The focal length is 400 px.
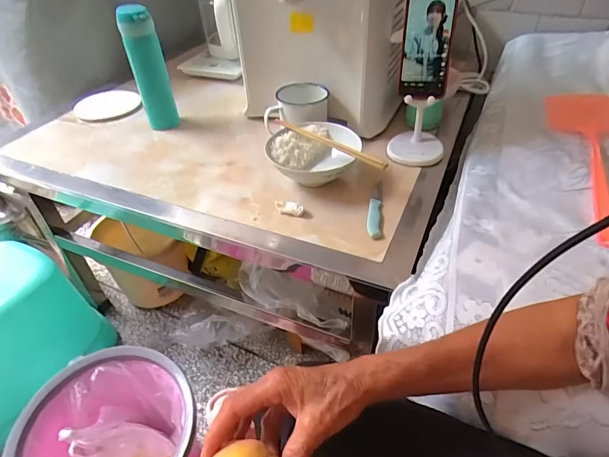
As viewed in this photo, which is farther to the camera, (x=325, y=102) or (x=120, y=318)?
(x=120, y=318)

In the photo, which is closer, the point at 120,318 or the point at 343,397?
the point at 343,397

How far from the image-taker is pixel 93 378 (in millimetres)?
661

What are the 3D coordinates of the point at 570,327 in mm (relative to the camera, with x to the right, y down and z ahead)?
(234, 87, 347)

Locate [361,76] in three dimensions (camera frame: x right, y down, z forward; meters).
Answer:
(0.097, -0.255, 0.670)

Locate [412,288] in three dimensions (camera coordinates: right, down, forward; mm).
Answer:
(134, 74, 490)

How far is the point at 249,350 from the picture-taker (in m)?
1.000

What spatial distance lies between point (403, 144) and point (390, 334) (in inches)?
15.61

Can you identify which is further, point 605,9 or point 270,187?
point 605,9

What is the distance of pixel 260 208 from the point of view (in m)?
0.621

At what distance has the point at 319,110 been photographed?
71.4cm

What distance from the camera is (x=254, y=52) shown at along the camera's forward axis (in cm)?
71.3

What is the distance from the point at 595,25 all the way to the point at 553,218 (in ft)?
2.212

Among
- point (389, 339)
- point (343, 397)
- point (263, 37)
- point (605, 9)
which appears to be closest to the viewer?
point (343, 397)

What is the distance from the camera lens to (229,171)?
0.699 metres

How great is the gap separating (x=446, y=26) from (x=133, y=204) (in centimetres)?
55.0

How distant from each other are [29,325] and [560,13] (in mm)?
1367

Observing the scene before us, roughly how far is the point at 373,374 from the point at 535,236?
1.063 ft

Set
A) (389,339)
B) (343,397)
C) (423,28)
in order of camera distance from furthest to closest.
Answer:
(423,28)
(389,339)
(343,397)

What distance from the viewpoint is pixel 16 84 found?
98.7 cm

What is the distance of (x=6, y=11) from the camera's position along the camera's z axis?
0.833 metres

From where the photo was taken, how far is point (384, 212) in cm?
59.7

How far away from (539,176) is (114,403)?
0.807m
